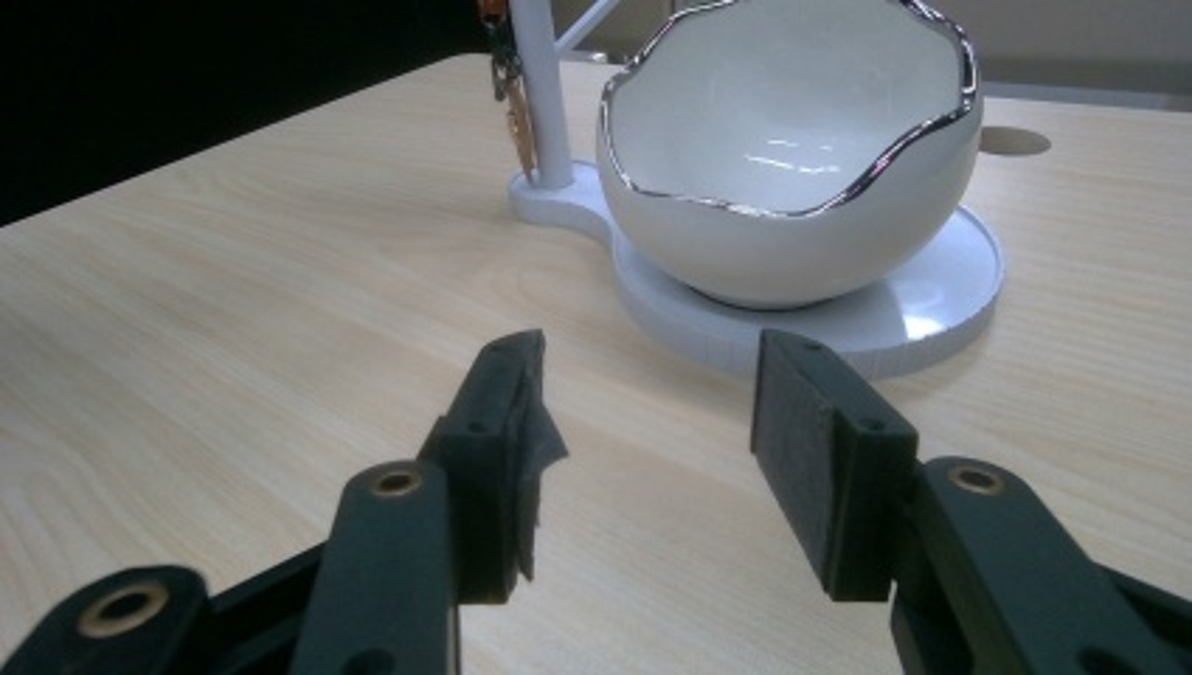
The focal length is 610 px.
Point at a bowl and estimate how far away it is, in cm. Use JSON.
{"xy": [788, 133], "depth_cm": 26.9}
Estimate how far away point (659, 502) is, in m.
0.192
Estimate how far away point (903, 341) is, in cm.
21.8
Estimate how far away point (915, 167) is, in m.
0.180
